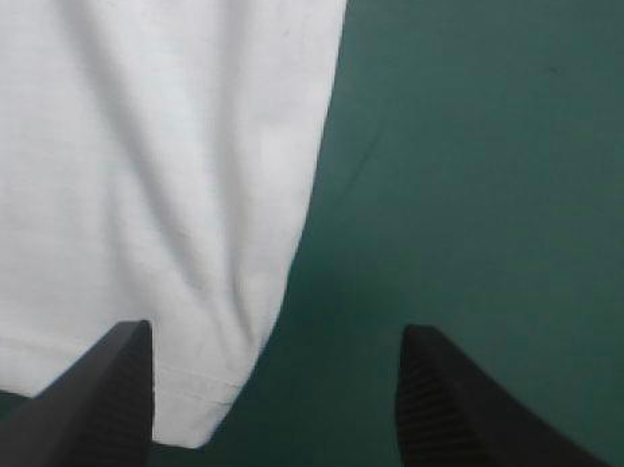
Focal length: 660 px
[request] Where does the cloth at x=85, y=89 sit laterally compared with the fingertips?
(A) 63 mm right (B) 63 mm left
[reply] (B)
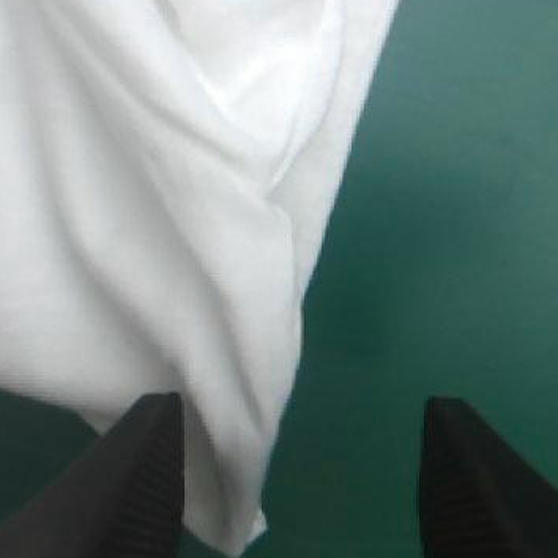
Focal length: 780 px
[request] Where does the cloth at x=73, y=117 sit laterally compared with the fingertips?
(A) 37 mm right (B) 37 mm left
[reply] (B)
